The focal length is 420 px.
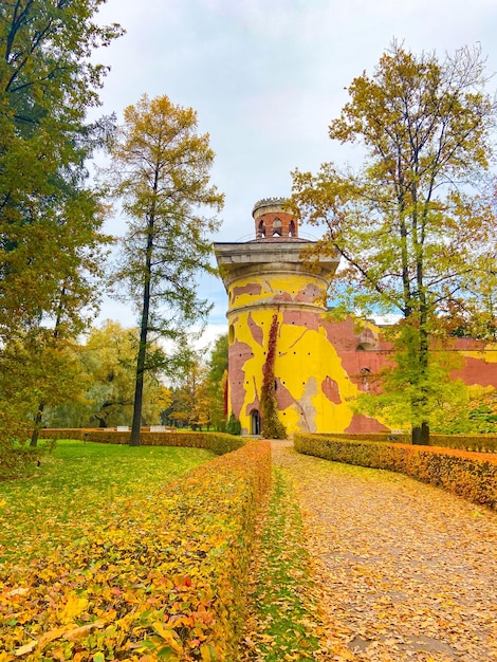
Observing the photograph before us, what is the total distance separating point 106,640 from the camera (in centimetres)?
178

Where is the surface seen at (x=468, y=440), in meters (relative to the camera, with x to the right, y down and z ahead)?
(9.46, 4.70, 17.97)

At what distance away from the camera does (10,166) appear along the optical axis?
29.2 feet

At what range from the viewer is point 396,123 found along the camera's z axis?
591 inches

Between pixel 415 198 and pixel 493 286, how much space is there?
439cm

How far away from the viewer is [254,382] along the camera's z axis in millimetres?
28234

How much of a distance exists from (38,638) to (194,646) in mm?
669

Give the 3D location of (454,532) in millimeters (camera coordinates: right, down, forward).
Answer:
(3366, 3297, 6855)

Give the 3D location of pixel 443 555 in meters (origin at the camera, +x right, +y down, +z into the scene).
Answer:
(2.69, 3.10, 5.78)

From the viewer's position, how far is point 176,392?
209ft

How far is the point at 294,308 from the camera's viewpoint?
28547 mm

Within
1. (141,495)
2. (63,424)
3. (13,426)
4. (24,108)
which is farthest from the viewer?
(63,424)

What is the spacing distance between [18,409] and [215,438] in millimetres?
12717

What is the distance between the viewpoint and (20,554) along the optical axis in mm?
5000

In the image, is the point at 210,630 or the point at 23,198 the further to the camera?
the point at 23,198

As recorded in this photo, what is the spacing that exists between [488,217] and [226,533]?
45.7 feet

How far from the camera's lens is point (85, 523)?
239 inches

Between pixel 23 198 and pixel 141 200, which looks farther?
pixel 141 200

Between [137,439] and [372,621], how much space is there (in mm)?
17507

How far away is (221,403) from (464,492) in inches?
1382

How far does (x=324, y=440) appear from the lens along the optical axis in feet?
57.1

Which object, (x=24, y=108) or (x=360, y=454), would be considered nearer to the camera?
(x=24, y=108)

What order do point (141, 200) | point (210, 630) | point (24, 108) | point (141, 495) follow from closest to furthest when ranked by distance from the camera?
1. point (210, 630)
2. point (141, 495)
3. point (24, 108)
4. point (141, 200)
